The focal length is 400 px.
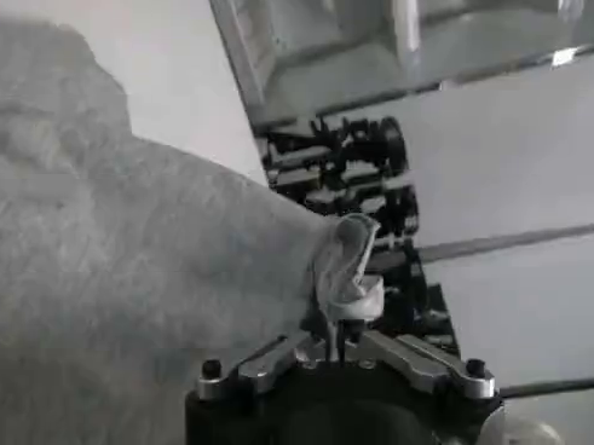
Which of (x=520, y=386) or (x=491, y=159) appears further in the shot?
(x=520, y=386)

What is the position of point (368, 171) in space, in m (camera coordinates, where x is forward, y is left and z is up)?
(1.162, -0.208, 0.150)

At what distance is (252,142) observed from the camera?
574 millimetres

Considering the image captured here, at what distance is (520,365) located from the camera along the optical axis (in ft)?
8.041

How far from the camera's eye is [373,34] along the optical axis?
1148mm

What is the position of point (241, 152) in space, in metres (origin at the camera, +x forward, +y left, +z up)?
(0.515, 0.071, 0.089)

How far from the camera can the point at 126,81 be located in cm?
28.4

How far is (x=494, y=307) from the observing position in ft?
7.086

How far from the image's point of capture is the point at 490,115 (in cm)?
152.2

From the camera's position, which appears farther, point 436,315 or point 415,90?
point 436,315

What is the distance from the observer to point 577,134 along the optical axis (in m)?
1.560

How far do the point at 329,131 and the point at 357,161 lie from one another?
164 millimetres

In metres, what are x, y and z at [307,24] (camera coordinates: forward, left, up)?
(1.161, -0.032, 0.573)

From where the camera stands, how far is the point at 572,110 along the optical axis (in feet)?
4.933

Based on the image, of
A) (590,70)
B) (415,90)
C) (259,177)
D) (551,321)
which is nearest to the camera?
(259,177)

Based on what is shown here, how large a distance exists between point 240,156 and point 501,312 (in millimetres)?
2149

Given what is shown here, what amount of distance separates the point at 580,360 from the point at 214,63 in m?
2.872

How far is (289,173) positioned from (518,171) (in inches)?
43.45

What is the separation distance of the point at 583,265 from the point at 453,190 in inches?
34.30

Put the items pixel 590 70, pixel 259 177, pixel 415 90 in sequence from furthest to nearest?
pixel 590 70
pixel 415 90
pixel 259 177

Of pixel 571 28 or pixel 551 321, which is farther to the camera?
pixel 551 321

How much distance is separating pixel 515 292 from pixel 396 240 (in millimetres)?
981

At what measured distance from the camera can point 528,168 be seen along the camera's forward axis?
1658 millimetres
